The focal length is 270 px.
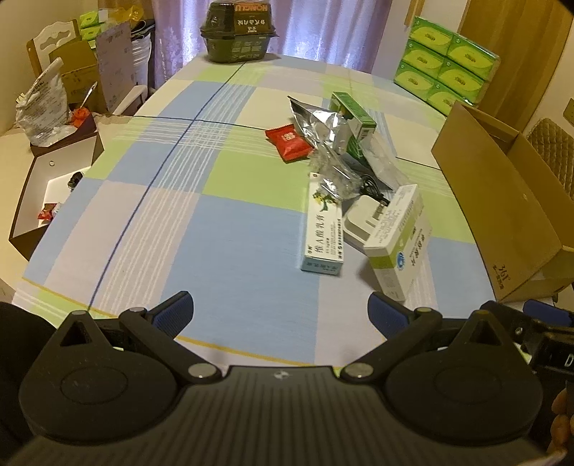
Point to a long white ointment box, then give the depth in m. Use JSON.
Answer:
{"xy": [324, 229], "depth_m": 0.271}

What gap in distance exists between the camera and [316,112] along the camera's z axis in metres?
0.394

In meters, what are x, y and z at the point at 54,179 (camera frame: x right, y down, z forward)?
(-0.736, -0.164, 0.625)

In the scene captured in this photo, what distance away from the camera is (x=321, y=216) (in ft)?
0.920

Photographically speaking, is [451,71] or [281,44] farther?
[281,44]

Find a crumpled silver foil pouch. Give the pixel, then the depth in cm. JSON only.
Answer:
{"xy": [323, 125], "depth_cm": 38.4}

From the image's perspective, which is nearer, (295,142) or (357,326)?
(357,326)

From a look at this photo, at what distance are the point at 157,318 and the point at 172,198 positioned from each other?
0.764 ft

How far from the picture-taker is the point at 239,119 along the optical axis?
16.86 inches

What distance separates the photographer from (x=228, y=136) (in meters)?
0.394

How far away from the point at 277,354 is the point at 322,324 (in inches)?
2.00

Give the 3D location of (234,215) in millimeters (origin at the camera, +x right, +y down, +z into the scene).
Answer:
(-54, -16, 300)

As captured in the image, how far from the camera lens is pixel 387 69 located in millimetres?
1140

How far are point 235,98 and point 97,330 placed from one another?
1.650ft

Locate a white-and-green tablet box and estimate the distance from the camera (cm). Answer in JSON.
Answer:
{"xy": [398, 244], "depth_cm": 23.5}

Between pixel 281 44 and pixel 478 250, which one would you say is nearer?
pixel 478 250

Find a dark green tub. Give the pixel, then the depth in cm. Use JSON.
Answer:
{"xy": [236, 32], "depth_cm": 51.3}

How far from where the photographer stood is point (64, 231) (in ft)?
0.817

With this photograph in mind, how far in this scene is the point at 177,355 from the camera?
6.6 centimetres

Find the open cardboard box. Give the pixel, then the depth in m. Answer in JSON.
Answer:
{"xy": [502, 200], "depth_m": 0.272}

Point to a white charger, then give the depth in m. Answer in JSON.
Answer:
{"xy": [365, 218], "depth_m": 0.287}

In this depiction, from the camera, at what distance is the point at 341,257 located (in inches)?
9.92

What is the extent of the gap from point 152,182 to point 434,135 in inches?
22.88
